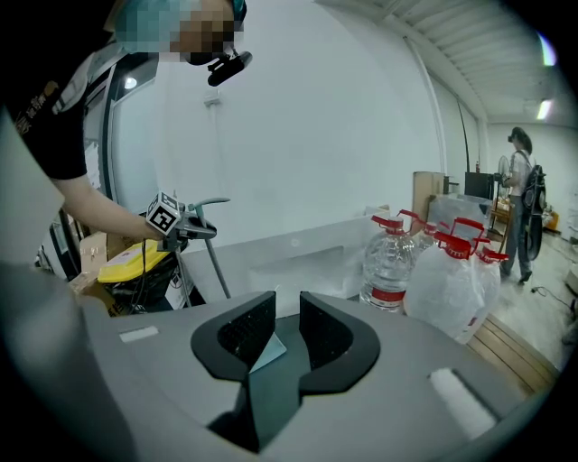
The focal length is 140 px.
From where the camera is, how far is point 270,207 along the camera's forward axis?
706 mm

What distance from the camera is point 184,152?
0.54 metres

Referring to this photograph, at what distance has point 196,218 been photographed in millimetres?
367

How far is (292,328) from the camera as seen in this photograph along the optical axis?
2.100 feet

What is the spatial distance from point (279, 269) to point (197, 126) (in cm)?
83.6

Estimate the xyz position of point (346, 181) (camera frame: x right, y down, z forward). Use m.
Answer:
(0.332, -0.260, 0.738)

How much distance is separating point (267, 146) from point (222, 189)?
0.31 metres

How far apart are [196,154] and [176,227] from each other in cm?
48.9

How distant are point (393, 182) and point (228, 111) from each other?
43.21 inches

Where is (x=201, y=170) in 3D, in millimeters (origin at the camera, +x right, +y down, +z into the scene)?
(-435, -278, 589)

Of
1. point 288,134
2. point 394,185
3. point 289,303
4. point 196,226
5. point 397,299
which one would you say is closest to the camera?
point 196,226

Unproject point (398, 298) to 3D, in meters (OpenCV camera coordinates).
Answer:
(0.458, 0.300, 0.442)

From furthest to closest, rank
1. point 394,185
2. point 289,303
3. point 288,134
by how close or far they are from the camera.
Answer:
1. point 394,185
2. point 289,303
3. point 288,134

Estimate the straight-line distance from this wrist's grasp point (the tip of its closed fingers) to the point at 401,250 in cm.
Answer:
56.4

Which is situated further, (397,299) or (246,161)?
(246,161)

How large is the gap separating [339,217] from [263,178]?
48.6cm

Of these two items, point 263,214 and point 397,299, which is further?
point 263,214

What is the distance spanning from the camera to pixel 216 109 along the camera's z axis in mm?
512

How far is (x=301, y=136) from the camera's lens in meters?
0.63

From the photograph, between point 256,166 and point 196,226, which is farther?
point 256,166

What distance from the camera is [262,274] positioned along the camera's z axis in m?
0.65

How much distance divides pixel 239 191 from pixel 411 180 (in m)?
1.23

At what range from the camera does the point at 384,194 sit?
2.658 ft

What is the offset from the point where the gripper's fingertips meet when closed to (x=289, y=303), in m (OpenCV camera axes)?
(0.010, 0.392, 0.621)

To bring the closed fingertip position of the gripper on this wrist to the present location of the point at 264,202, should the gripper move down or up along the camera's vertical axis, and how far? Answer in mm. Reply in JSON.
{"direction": "up", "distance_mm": 177}

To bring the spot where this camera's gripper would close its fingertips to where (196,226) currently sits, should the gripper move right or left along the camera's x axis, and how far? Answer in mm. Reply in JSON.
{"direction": "left", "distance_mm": 259}

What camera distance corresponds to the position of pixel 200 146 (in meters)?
0.55
